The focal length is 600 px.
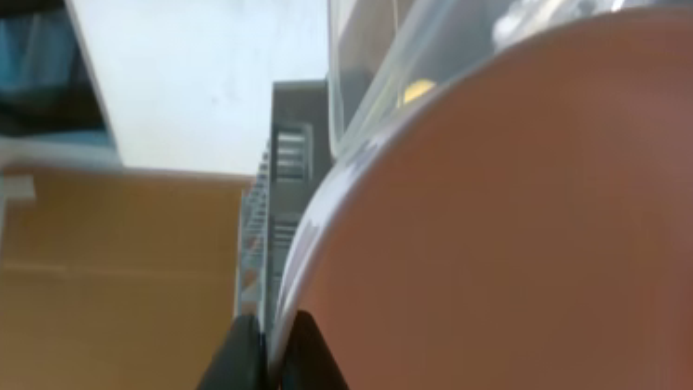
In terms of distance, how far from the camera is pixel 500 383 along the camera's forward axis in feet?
0.437

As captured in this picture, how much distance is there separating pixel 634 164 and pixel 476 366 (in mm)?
50

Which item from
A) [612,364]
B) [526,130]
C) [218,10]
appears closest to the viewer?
[526,130]

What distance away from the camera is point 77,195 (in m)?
1.141

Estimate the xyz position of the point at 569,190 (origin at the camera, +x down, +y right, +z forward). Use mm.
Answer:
(-1, 42, 122)

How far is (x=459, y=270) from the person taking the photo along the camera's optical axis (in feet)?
0.406

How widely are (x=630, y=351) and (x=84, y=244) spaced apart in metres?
1.139

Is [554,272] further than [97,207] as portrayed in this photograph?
No

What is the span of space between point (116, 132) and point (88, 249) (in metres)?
0.240

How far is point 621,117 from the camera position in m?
0.115

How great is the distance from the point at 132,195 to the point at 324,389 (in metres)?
1.176

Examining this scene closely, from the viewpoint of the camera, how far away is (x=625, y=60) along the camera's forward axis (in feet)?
0.349

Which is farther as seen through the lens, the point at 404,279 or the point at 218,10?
the point at 218,10

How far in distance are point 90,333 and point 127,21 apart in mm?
634

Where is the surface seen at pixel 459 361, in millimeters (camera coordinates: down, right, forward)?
(33, 22, 129)

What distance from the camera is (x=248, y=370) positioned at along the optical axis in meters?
0.073

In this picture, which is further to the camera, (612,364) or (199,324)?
(199,324)

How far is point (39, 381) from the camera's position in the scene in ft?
3.479

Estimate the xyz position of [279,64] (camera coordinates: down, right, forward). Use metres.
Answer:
(-0.189, -0.098, 0.855)

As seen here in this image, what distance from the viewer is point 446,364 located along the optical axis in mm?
128

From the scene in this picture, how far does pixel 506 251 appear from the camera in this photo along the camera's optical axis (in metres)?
0.124

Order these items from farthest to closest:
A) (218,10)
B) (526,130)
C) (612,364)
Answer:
(218,10)
(612,364)
(526,130)

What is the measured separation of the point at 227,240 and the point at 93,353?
1.062ft
